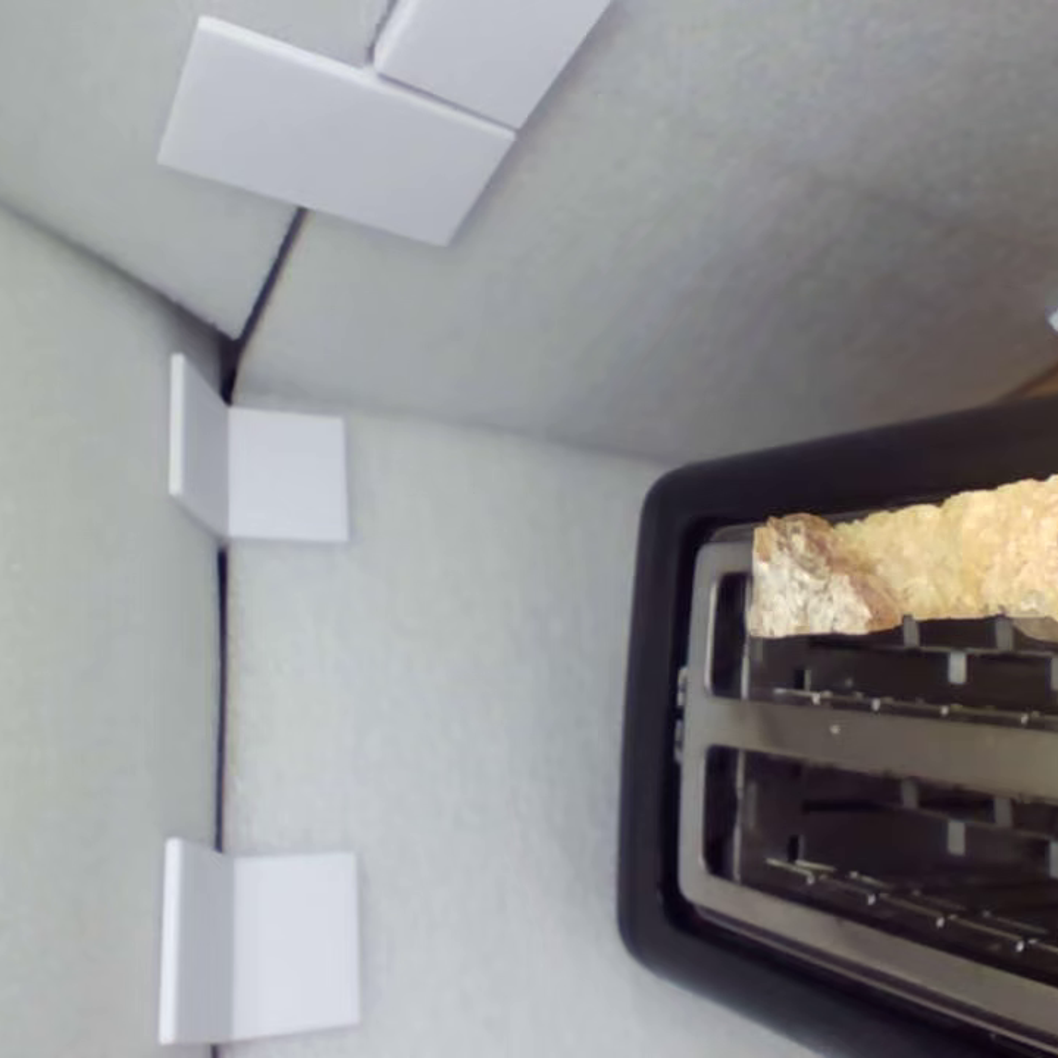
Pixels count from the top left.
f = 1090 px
The white block @ (294,127), length end to end? A rough figure will do. Reply in plain English. Answer: Maybe 12 cm.
